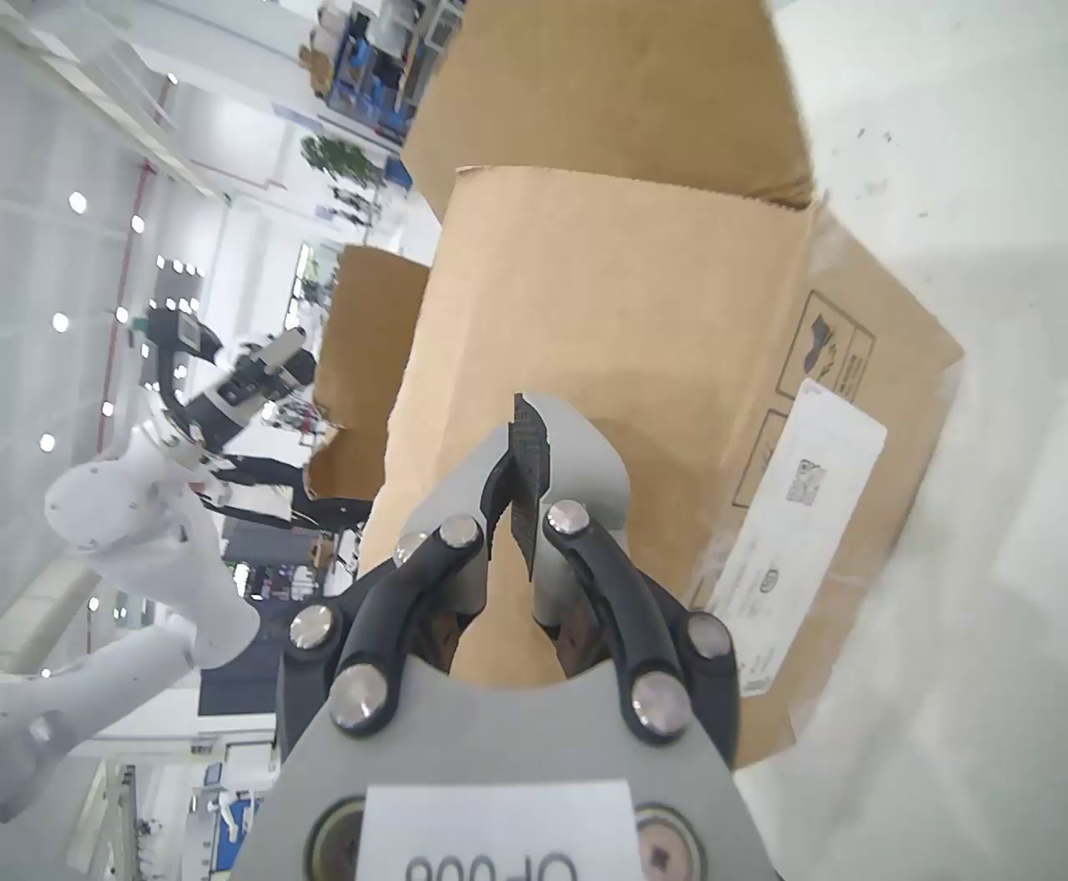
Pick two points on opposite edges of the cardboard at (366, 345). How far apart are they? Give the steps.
Physical span ≈ 21.9 cm
Endpoints: (334, 496), (387, 252)
Span in the image = √((387 − 334)² + (496 − 252)²) = 250 px
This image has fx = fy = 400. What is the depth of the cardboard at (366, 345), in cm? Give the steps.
Distance from the camera = focal length × physical span ÷ span in the image = 400 × 21.9 ÷ 250 = 35.0 cm
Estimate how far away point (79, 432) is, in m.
5.22
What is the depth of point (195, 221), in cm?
593.5
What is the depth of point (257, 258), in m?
6.12
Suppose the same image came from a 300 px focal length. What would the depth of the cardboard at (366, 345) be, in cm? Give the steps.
Distance from the camera = focal length × physical span ÷ span in the image = 300 × 21.9 ÷ 250 = 26.3 cm
